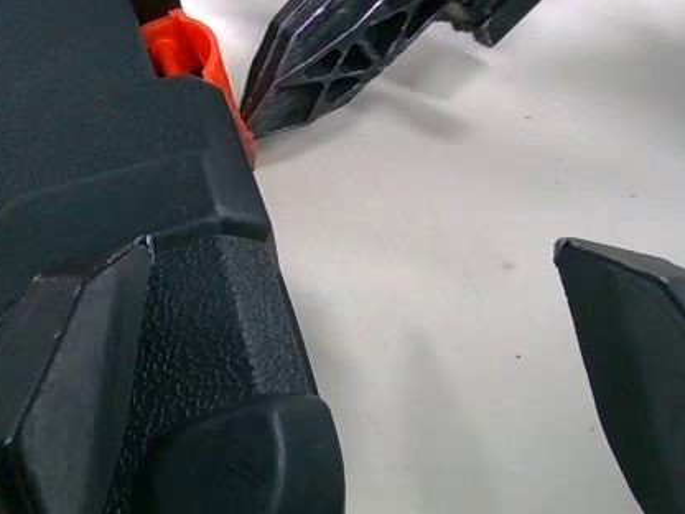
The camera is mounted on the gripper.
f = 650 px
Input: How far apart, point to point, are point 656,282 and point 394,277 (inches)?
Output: Looks like 3.8 in.
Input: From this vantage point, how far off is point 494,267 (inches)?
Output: 7.0 in from the camera.
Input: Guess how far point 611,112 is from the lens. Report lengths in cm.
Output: The depth is 21.8 cm.
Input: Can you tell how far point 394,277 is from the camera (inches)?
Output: It's 6.8 in away.
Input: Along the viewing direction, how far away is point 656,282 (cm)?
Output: About 8.0 cm from the camera.
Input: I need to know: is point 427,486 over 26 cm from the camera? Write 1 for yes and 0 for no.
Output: 0
